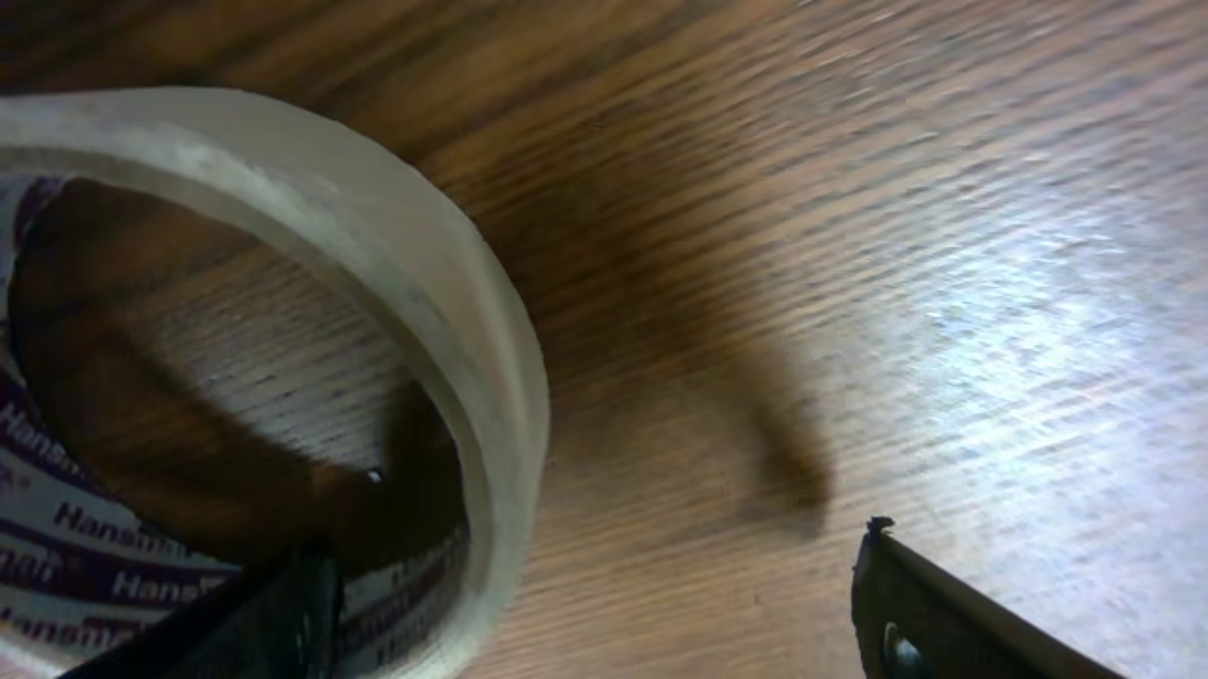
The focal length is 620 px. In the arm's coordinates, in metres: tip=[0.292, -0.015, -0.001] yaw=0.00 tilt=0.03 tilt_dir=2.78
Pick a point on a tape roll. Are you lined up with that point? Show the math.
Tape roll: pixel (216, 149)
Spot straight below the gripper: (599, 516)
Gap right in the image ≈ -0.038 m
Gap up in the image ≈ 0.063 m
Image right, in the arm's axes = (cos(yaw), sin(yaw)) = (cos(0.00), sin(0.00)) = (1.000, 0.000)
Image up, in the arm's axes = (-sin(yaw), cos(yaw)) = (0.000, 1.000)
Move = gap right × image right + gap up × image up = -0.038 × (1.000, 0.000) + 0.063 × (0.000, 1.000) = (-0.038, 0.063) m
Target = tip + move = (0.292, -0.015) + (-0.038, 0.063) = (0.254, 0.048) m
Length of the move = √((-0.038)² + 0.063²) = 0.074 m
Lined up (within 0.02 m)? 0.074 ≥ 0.02, so no
